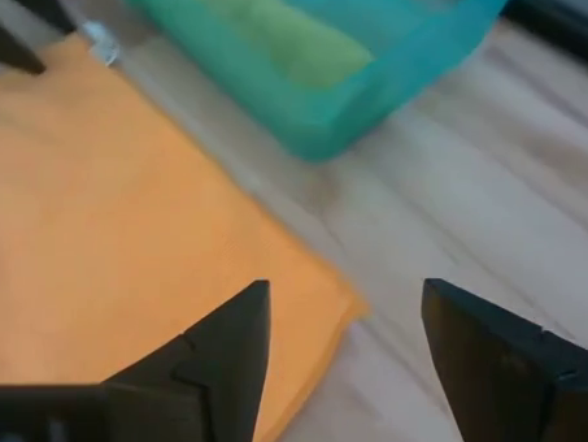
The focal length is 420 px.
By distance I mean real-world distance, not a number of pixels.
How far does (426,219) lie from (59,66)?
10.34 inches

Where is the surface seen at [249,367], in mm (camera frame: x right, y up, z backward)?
(-8, -28, -80)

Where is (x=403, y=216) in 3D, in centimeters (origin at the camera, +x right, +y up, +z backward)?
(6.1, 0.3, -23.4)

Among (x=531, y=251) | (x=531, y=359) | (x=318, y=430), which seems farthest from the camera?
(x=531, y=251)

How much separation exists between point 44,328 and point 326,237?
148 millimetres

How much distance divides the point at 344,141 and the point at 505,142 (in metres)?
0.103

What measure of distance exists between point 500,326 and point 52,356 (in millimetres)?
203

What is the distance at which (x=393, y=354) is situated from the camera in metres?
0.200

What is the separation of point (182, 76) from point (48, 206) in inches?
4.63

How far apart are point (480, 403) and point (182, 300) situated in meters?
0.165

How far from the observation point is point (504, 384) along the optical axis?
6.9 cm

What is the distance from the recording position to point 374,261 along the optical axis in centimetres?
22.2

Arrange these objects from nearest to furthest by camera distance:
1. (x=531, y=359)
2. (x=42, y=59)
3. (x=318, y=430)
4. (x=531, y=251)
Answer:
(x=531, y=359) → (x=318, y=430) → (x=531, y=251) → (x=42, y=59)

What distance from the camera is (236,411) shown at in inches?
2.83

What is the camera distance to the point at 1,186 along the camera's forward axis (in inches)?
9.71

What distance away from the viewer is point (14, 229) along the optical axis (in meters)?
0.233

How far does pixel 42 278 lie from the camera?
220mm

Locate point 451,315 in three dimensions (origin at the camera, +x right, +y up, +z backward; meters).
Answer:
(0.033, -0.020, -0.087)

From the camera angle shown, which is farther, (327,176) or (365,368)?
(327,176)

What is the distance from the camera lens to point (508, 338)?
7.0 centimetres

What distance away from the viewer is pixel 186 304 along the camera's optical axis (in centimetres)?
21.2

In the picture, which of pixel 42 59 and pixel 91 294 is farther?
pixel 42 59

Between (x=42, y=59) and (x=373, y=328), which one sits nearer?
(x=373, y=328)
